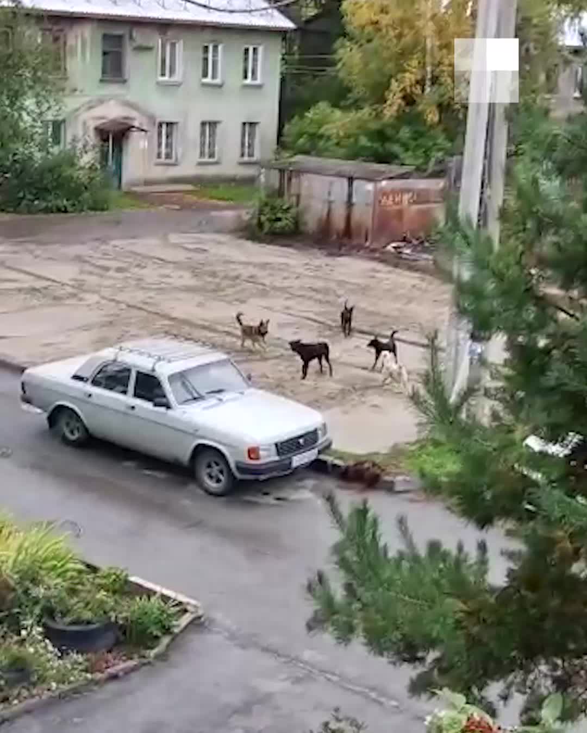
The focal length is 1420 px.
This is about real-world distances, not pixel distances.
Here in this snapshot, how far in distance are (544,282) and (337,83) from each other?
43314 millimetres

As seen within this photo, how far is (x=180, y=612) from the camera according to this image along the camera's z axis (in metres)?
12.7

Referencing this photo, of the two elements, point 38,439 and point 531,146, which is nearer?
point 531,146

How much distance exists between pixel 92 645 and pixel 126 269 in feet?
64.7

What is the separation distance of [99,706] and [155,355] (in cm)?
684

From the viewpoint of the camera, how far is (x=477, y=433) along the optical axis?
6684mm

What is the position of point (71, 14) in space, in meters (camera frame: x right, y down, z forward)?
(-6.69, -10.60, 42.69)

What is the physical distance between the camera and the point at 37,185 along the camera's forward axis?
3853cm

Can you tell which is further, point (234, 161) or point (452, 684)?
point (234, 161)

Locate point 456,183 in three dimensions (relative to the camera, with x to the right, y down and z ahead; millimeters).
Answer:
(2485, -2783, 21562)

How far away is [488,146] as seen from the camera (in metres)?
17.6

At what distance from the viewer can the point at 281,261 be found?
108 feet

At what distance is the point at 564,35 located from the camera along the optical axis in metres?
17.5

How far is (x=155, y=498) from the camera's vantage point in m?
16.2

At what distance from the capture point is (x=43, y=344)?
23312 millimetres

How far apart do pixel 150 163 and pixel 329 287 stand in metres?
17.6

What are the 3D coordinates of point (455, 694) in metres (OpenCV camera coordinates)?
(0.71, 1.44, 6.22)

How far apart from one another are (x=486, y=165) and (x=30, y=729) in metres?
9.68

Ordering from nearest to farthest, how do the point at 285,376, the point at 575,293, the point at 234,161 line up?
the point at 575,293
the point at 285,376
the point at 234,161

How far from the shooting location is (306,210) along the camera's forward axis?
1415 inches

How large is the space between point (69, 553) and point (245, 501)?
386cm

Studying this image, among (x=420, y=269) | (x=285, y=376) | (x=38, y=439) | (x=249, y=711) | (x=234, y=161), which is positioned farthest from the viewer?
(x=234, y=161)

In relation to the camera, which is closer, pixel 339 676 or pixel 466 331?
pixel 466 331
